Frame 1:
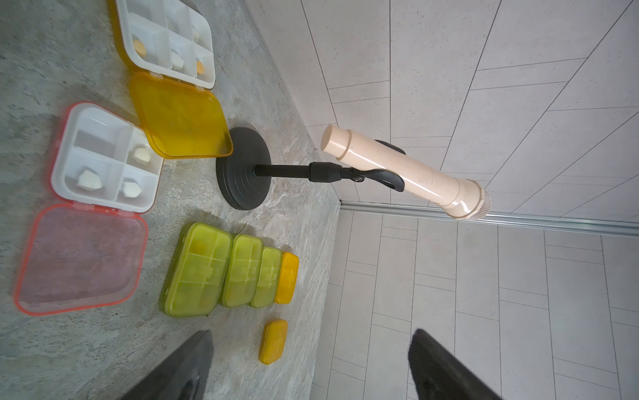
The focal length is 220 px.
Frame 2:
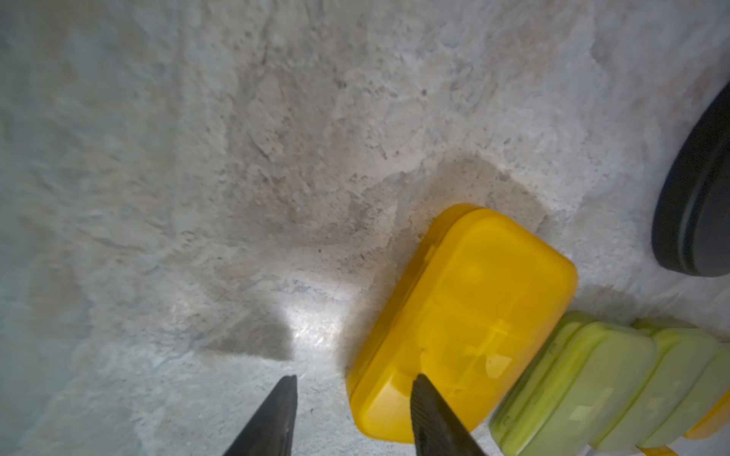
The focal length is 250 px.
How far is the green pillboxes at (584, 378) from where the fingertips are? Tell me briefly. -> roughly 12.9 cm
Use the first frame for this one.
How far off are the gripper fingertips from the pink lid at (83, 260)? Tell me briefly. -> Something like 18.7 cm.
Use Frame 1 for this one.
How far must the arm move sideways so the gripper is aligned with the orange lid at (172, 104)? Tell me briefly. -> Around 13.0 cm left.
